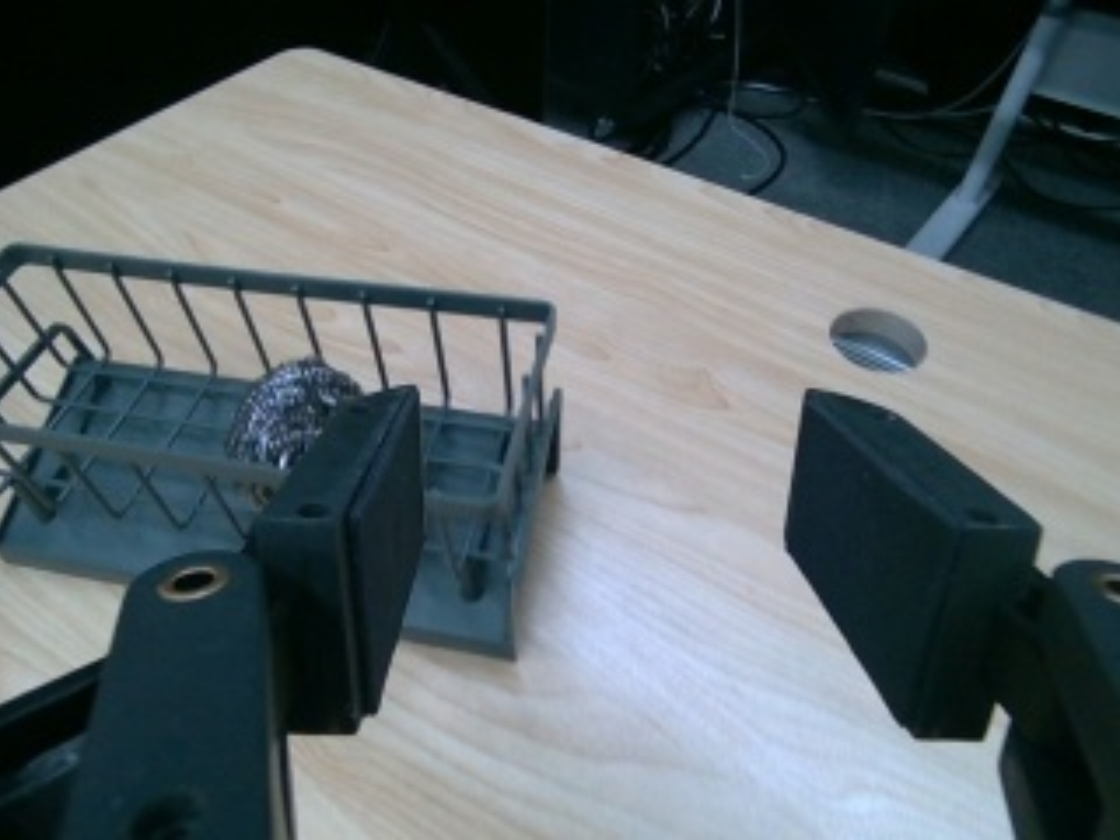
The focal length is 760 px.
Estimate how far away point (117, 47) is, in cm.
83.2
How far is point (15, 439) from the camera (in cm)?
24.7
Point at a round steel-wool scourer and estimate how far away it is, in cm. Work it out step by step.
Location: (285, 411)
Opposite edges: (243, 457), (327, 367)
Apparent size = sqrt((327 - 243)**2 + (457 - 367)**2) = 123 px
Physical size ~ 4.1 cm
Depth = focal length * physical size / apparent size = 760 * 4.1 / 123 = 25.3 cm
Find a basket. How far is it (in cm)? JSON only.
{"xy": [120, 369], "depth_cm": 35.2}
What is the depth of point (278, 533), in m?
0.070
